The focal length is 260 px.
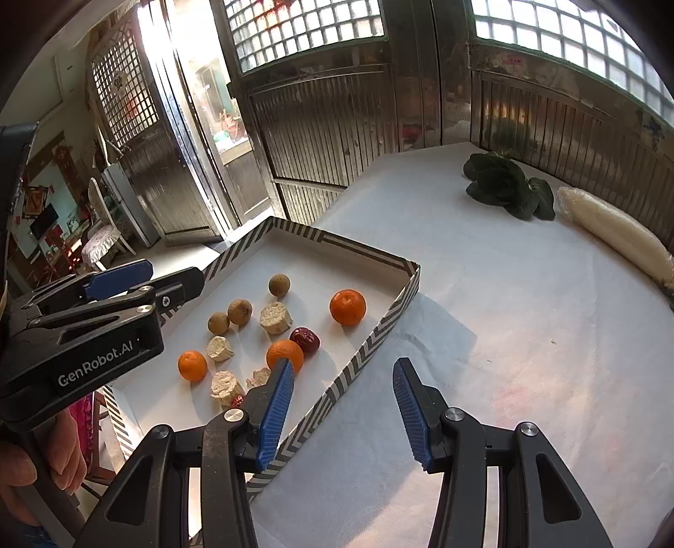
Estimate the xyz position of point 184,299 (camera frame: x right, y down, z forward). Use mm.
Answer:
(-86, 0, 126)

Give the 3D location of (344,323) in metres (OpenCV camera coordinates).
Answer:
(0.005, 0.022, 0.241)

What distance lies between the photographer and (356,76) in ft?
1.673

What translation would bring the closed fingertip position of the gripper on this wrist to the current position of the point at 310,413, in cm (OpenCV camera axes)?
(-2.1, 4.3, 3.9)

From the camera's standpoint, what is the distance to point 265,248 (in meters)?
0.353

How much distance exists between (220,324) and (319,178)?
82.0cm

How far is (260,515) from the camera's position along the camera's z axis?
14.7 centimetres

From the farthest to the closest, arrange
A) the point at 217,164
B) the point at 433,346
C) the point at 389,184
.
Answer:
the point at 217,164, the point at 389,184, the point at 433,346

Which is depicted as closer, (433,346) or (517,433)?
(517,433)

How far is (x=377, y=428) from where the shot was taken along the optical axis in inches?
7.35

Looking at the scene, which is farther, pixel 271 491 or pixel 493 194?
pixel 493 194

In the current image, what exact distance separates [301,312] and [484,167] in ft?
1.206

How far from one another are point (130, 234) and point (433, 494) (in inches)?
128.64

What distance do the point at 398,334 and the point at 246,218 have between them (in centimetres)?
205.0

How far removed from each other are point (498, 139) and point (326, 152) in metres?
0.564

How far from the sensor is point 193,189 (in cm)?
153.3

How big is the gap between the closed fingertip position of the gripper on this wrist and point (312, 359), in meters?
0.110

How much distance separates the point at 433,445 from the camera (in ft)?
0.220

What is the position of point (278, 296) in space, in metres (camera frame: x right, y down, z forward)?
(-0.069, -0.003, 0.290)

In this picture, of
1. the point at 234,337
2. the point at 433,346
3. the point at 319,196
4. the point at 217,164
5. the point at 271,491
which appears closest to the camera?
the point at 271,491

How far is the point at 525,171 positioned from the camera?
40.2 cm

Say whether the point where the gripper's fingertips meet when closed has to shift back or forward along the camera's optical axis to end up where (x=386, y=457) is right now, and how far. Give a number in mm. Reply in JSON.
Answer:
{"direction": "forward", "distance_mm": 41}

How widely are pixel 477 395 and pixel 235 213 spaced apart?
82.06 inches

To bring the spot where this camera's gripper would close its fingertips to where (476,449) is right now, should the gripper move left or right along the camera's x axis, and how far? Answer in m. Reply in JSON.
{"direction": "right", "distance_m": 0.038}

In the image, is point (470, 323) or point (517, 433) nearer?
point (517, 433)

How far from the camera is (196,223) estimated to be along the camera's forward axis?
1806 millimetres

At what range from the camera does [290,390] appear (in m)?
0.112
